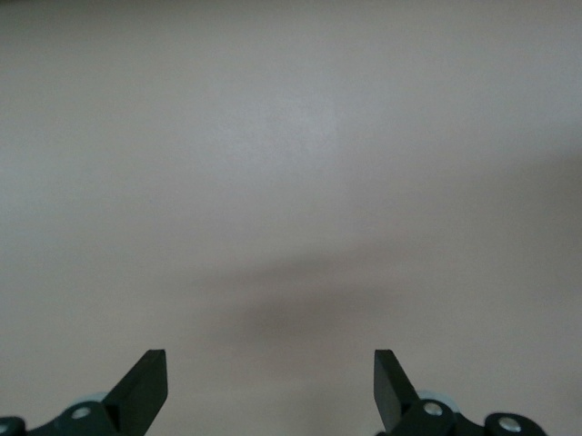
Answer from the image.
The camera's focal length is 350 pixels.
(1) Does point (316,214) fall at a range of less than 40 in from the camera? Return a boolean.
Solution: True
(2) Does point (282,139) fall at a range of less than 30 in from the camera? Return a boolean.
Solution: True
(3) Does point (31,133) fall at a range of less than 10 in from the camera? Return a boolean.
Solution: False
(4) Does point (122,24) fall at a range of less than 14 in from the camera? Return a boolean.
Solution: False
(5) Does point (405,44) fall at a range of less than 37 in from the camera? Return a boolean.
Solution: True
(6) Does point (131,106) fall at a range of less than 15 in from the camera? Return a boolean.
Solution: False
